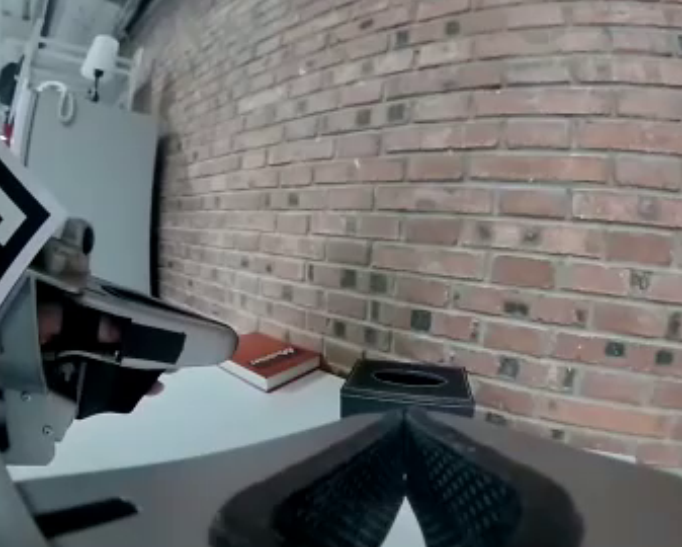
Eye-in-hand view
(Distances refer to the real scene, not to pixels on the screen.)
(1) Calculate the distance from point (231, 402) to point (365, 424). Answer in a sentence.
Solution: From point (231, 402) to point (365, 424) it is 55.2 centimeters.
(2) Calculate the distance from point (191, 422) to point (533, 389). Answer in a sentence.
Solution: From point (191, 422) to point (533, 389) it is 58.9 centimeters.
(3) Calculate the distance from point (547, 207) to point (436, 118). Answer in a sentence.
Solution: From point (547, 207) to point (436, 118) it is 26.3 centimeters.
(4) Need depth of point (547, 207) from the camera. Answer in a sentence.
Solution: The distance from the camera to point (547, 207) is 40.6 centimeters.
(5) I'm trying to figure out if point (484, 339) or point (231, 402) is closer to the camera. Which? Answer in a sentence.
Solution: From the camera's viewpoint, the closer of point (484, 339) and point (231, 402) is point (484, 339).
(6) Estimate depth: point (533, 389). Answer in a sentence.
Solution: Point (533, 389) appears at a camera distance of 44.1 centimeters.
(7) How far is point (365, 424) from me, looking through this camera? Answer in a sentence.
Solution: Point (365, 424) appears at a camera distance of 10.2 centimeters.
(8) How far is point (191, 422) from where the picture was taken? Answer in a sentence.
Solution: The camera is separated from point (191, 422) by 49.8 centimeters.
